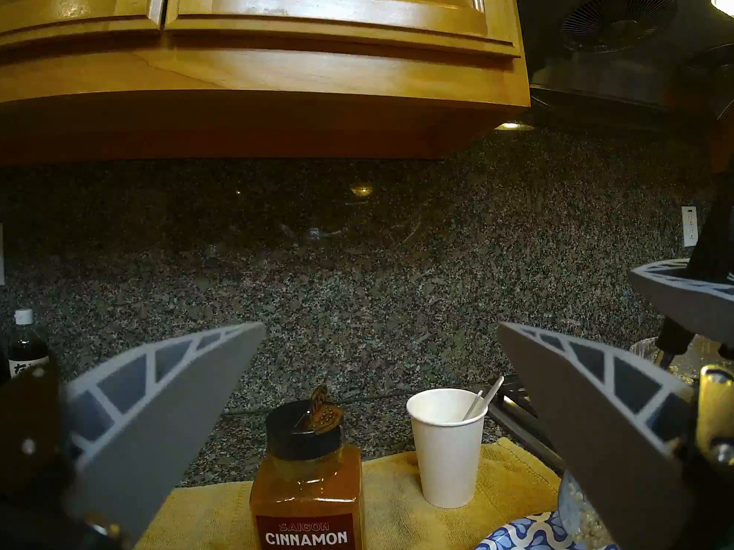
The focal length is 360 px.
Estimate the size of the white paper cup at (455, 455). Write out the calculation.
True span ≈ 12.6 cm
Endpoints: (443, 388), (464, 504)
Span in the image = sqrt((464 - 443)^2 + (504 - 388)^2) = 118 px
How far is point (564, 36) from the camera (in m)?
0.617
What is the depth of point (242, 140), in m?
0.539
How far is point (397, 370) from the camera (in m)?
0.673
